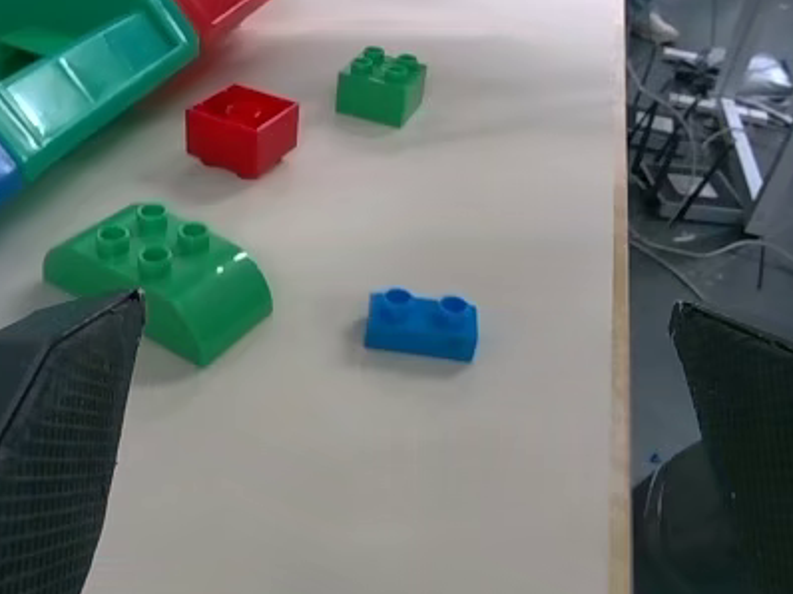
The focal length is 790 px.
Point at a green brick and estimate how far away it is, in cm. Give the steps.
Position in the image: (381, 88)
Edges: (339, 76), (423, 95)
Size in the image = sqrt((423 - 339)**2 + (95 - 76)**2) = 86 px
Physical size ~ 3.9 cm
Distance = focal length * physical size / size in the image = 790 * 3.9 / 86 = 35.8 cm
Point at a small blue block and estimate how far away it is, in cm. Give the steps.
Position in the image: (407, 323)
Edges: (369, 316), (476, 331)
Size in the image = sqrt((476 - 369)**2 + (331 - 316)**2) = 108 px
Physical size ~ 3.0 cm
Distance = focal length * physical size / size in the image = 790 * 3.0 / 108 = 21.9 cm
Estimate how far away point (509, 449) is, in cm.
20.1
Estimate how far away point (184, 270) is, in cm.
22.0
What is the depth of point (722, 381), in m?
0.090
